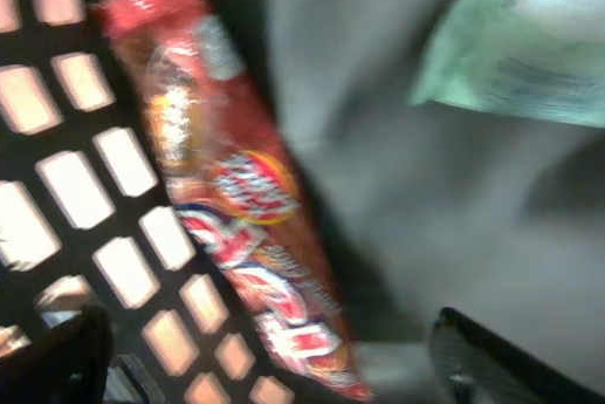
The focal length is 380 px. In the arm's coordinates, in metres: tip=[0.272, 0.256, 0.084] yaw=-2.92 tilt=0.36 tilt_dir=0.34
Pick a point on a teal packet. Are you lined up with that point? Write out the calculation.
Teal packet: at (533, 54)
Going straight down, the gripper lands at: (327, 202)
Offset right in the image ≈ 0.047 m
Offset up in the image ≈ 0.064 m
Image right, in the arm's axes = (cos(yaw), sin(yaw)) = (cos(-2.92), sin(-2.92)) = (-0.976, -0.220)
Image up, in the arm's axes = (-sin(yaw), cos(yaw)) = (0.220, -0.976)
Move = offset right × image right + offset up × image up = 0.047 × (-0.976, -0.220) + 0.064 × (0.220, -0.976) = (-0.032, -0.073) m
New position = tip + move = (0.272, 0.256) + (-0.032, -0.073) = (0.240, 0.183) m
Distance to move = √((-0.032)² + (-0.073)²) = 0.080 m
Lined up (within 0.02 m)? 0.080 ≥ 0.02, so no
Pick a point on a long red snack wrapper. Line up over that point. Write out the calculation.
Long red snack wrapper: at (221, 156)
Going straight down, the gripper lands at: (327, 202)
Offset right in the image ≈ -0.036 m
Offset up in the image ≈ 0.021 m
Image right, in the arm's axes = (cos(yaw), sin(yaw)) = (cos(-2.92), sin(-2.92)) = (-0.976, -0.220)
Image up, in the arm's axes = (-sin(yaw), cos(yaw)) = (0.220, -0.976)
Move = offset right × image right + offset up × image up = -0.036 × (-0.976, -0.220) + 0.021 × (0.220, -0.976) = (0.040, -0.013) m
New position = tip + move = (0.272, 0.256) + (0.040, -0.013) = (0.312, 0.243) m
Distance to move = √(0.040² + (-0.013)²) = 0.042 m
Lined up already (within 0.02 m)? 0.042 ≥ 0.02, so no
